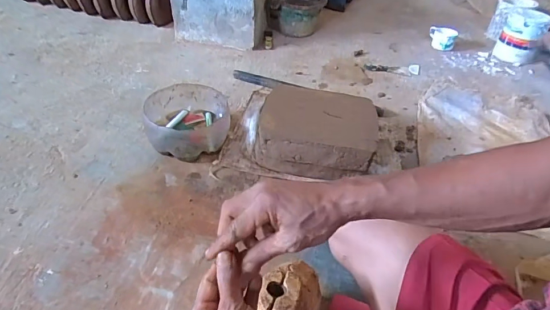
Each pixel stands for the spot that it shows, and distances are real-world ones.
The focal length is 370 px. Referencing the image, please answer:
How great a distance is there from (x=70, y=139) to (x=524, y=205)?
110.8 cm

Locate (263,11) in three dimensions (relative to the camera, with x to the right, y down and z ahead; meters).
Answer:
(-0.048, -0.602, 1.556)

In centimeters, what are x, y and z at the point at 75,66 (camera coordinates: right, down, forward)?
(-73.4, -32.5, 137.1)

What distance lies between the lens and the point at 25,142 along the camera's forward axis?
1059mm

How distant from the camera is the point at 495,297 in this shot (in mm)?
466

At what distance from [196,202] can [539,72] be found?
4.855ft

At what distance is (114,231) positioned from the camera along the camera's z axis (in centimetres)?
86.4

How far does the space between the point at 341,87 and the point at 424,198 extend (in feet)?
3.508

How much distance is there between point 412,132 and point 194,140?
0.689 meters

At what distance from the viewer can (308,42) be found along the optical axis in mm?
1607

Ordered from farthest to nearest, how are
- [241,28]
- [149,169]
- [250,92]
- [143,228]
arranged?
[241,28], [250,92], [149,169], [143,228]

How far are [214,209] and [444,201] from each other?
0.649 m

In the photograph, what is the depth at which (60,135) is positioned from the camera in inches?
42.74

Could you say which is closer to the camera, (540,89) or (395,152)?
(395,152)

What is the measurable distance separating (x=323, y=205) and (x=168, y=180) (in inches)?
27.26

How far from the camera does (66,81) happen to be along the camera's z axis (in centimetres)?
129.6

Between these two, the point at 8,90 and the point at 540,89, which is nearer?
the point at 8,90

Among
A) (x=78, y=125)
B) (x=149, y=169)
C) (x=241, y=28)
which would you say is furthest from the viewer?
(x=241, y=28)

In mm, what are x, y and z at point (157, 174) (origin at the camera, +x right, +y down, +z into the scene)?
(-315, 53, 992)

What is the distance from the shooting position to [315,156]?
0.931m

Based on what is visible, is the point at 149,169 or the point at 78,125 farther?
the point at 78,125

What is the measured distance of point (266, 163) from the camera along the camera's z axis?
3.354 ft

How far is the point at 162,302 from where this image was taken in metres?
0.744
